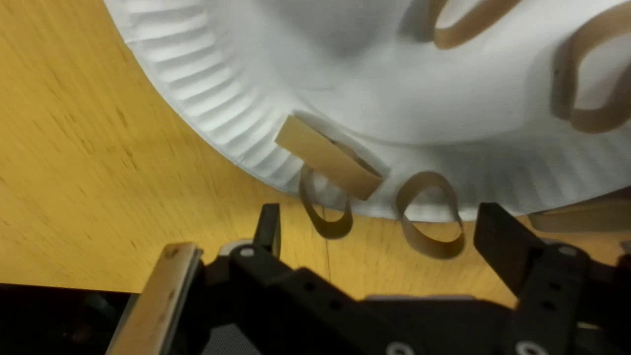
Point (x=70, y=68) is at a depth of 16 cm.
The estimated distance from point (x=70, y=68) to point (x=583, y=110) is 22 cm.
Of point (x=153, y=179) and point (x=536, y=244), the lower depth value goes to point (x=536, y=244).
Point (x=344, y=131) appears at a camera distance of 17 cm.
Measured in 3D, the distance from point (x=253, y=37) to point (x=34, y=45) is 10 cm.
